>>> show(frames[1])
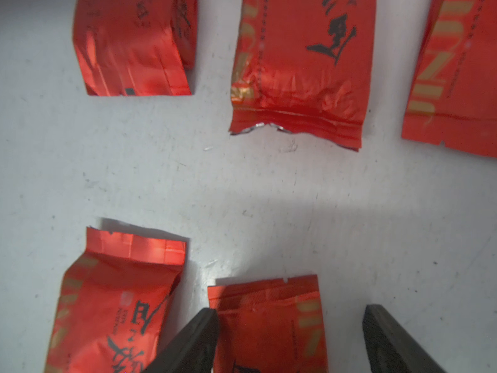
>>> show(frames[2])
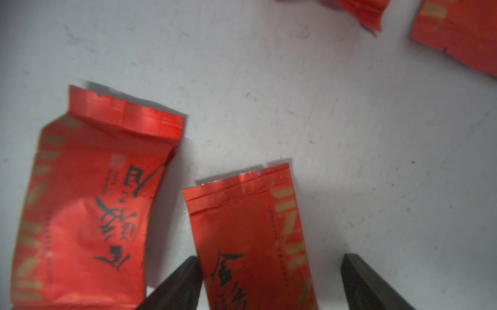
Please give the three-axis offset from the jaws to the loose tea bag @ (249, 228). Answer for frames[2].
0.4 cm left, 2.4 cm up and 0.3 cm back from the fingertips.
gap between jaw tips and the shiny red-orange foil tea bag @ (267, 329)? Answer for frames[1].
Around 0.8 cm, I'd say.
